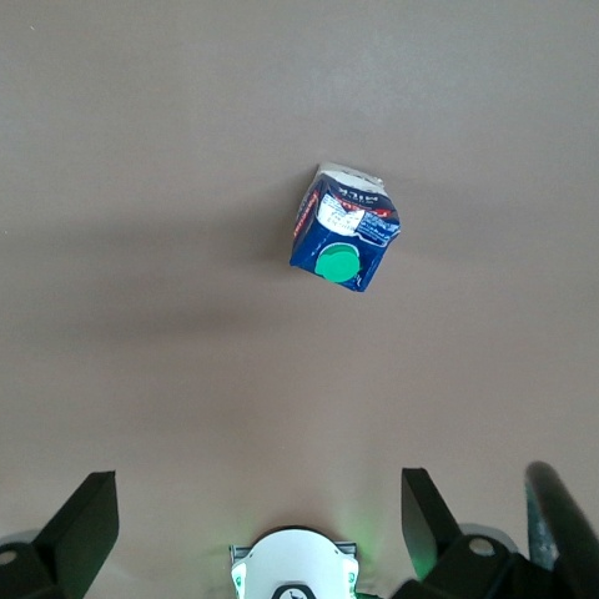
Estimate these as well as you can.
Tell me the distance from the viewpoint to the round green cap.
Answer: 37.4 cm, roughly.
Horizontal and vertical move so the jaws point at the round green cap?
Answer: 4.8 cm to the right and 6.3 cm up.
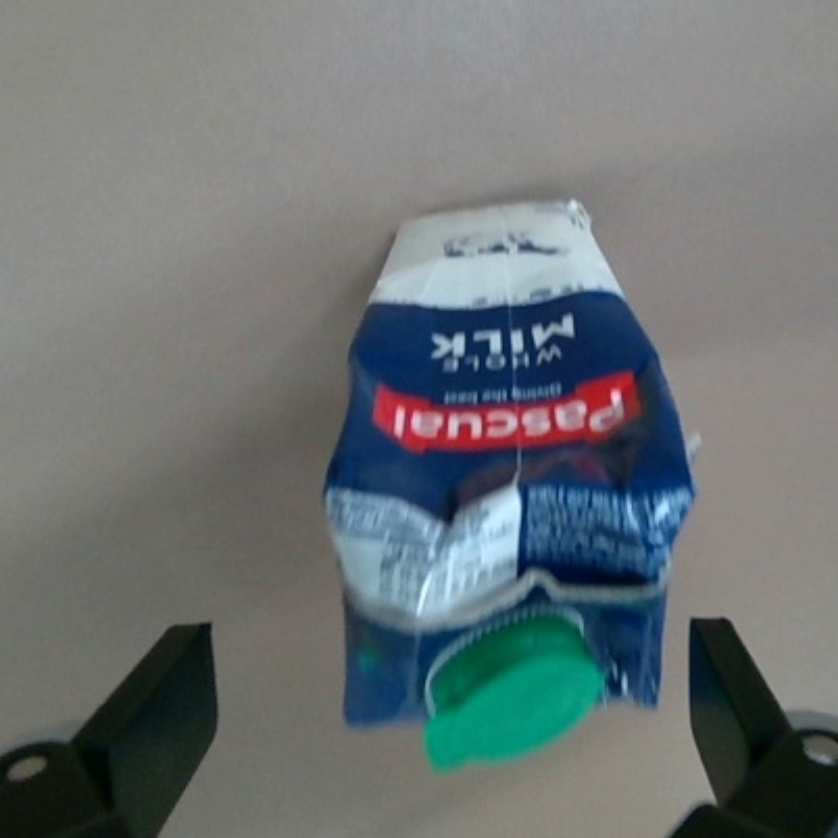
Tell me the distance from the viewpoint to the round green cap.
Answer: 14.4 cm, roughly.
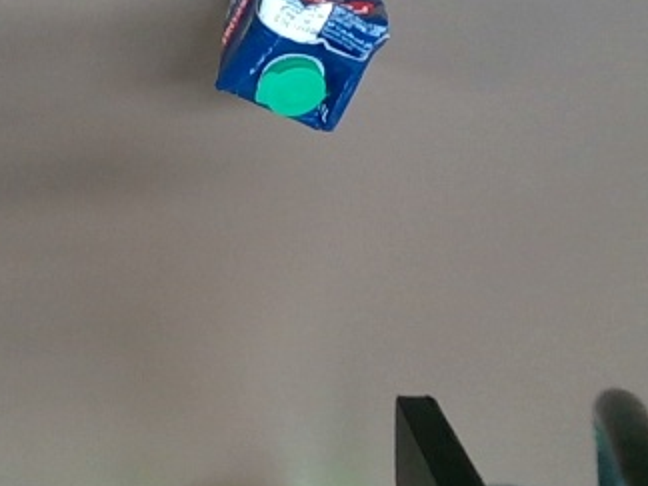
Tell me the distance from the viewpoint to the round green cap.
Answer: 38.0 cm, roughly.
